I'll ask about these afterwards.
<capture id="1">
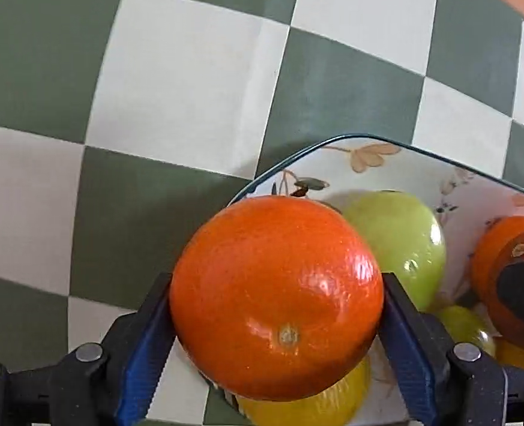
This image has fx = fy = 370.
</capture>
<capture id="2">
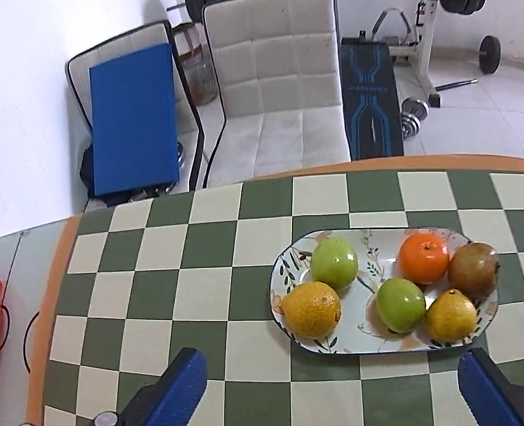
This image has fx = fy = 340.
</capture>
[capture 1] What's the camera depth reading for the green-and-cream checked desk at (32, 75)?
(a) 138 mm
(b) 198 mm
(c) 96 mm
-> (a) 138 mm
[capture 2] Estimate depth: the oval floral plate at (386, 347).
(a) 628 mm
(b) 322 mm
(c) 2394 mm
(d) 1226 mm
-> (b) 322 mm
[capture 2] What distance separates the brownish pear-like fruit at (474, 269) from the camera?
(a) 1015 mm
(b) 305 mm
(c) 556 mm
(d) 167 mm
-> (b) 305 mm
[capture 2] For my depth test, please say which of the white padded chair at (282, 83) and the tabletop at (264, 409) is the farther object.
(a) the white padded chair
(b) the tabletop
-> (a) the white padded chair
